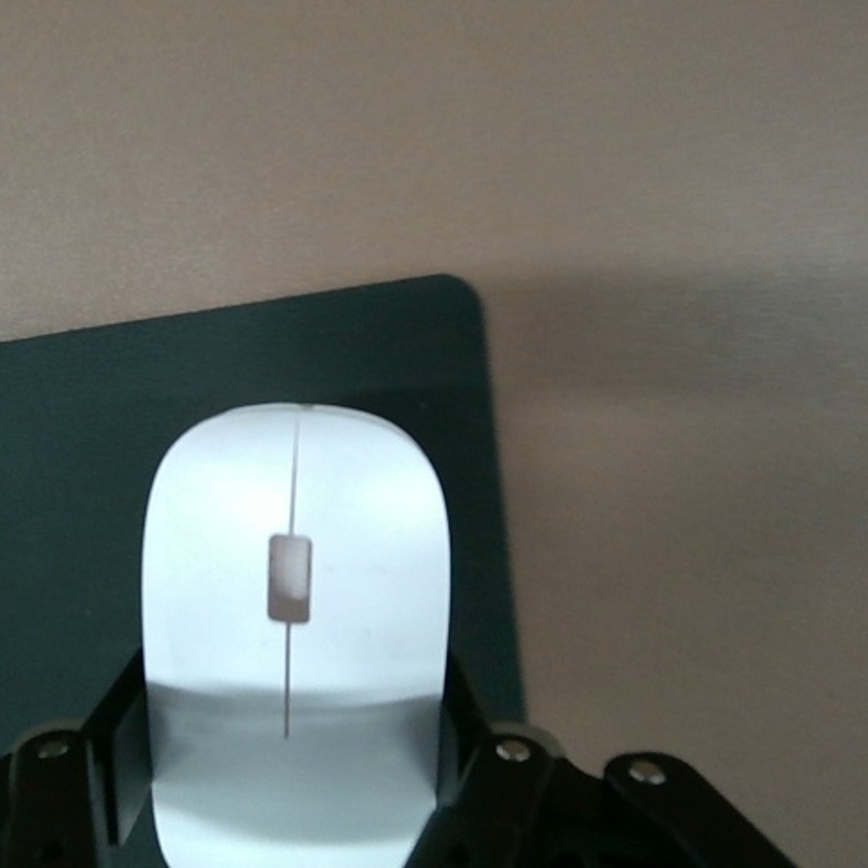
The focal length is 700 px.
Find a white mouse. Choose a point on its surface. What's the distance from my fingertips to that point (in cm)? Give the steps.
Where the fingertips would meet: pixel (296, 706), depth: about 16.4 cm
White mouse: pixel (295, 547), depth: about 12.7 cm
Ahead = object depth - fingertip depth = 12.7 - 16.4 = -3.7 cm
Right of the fingertips: about 0.2 cm
Down from the fingertips: about -4.3 cm
Total distance = sqrt(ahead^2 + right^2 + down^2) = sqrt((-3.7)^2 + 0.2^2 + (-4.3)^2) = 5.7 cm
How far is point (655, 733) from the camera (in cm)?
19.4
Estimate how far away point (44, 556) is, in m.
0.196
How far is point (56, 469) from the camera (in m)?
0.191
